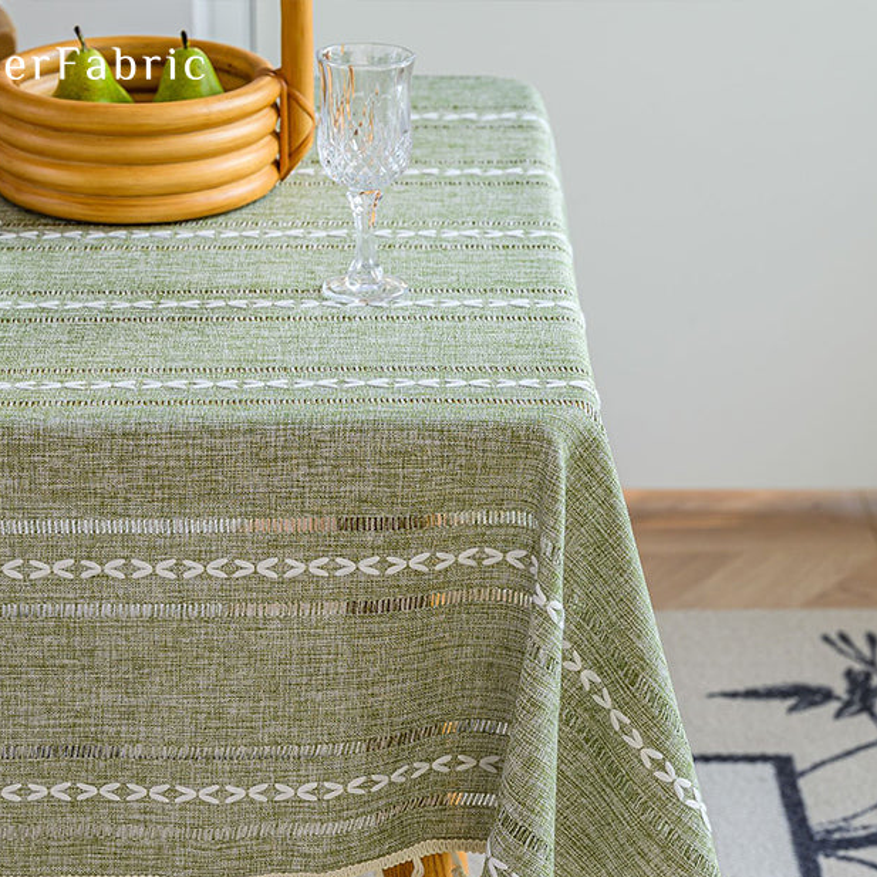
Next: overall length of the goblet stem at (x=366, y=242). ~6 cm
Next: overall length of the glass goblet at (x=366, y=149). ~16 cm
What's the grasp width for the glass goblet at (x=366, y=149)? ~6 cm
